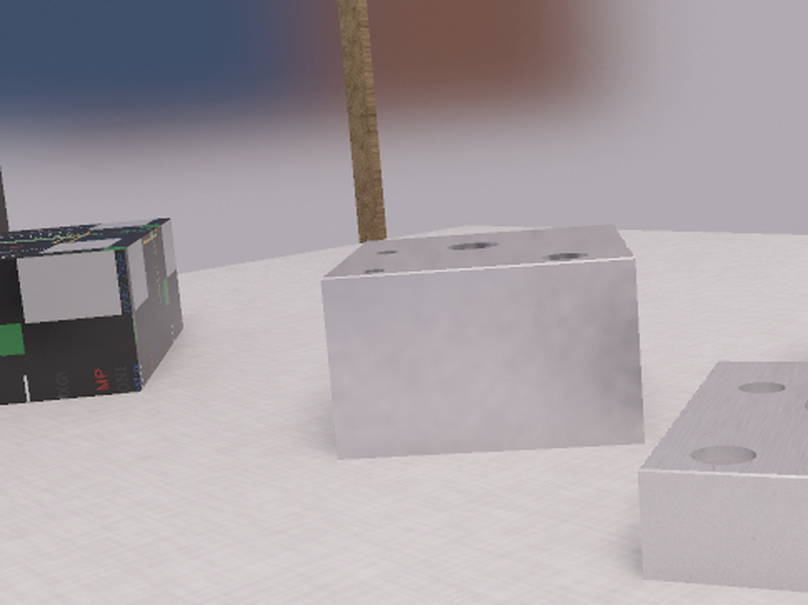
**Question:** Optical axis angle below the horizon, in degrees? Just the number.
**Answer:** 9

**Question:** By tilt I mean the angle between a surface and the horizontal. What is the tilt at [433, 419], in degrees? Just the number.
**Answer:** 90

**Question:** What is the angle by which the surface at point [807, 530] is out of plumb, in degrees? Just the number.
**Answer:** 0

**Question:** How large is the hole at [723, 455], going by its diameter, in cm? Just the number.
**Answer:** 1.6

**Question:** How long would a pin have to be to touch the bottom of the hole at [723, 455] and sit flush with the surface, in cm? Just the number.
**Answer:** 0.4

